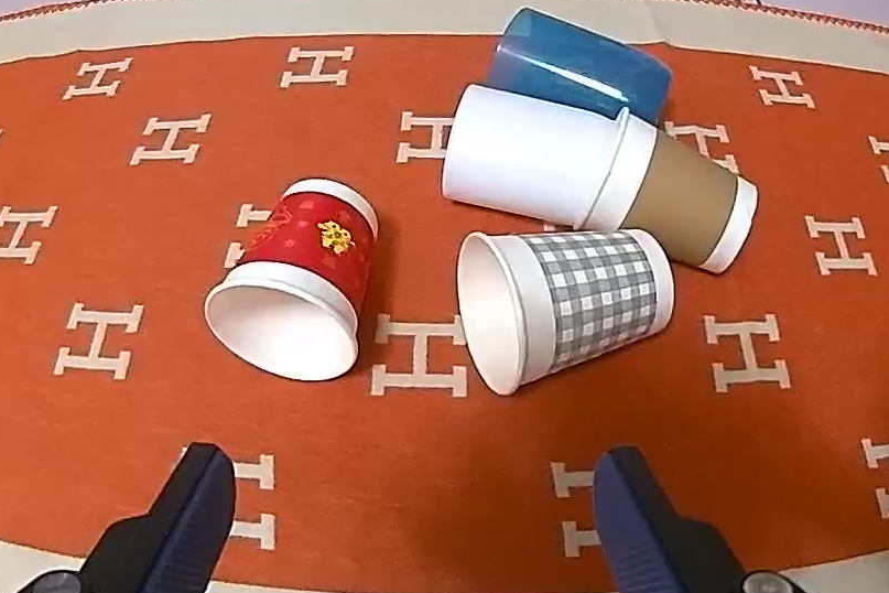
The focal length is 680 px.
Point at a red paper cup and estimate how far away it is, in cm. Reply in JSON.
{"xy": [283, 311], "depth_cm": 31.1}
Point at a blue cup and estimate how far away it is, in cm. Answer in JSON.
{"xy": [546, 57], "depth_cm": 39.0}
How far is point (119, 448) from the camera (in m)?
0.32
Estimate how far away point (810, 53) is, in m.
0.49
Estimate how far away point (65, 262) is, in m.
0.38
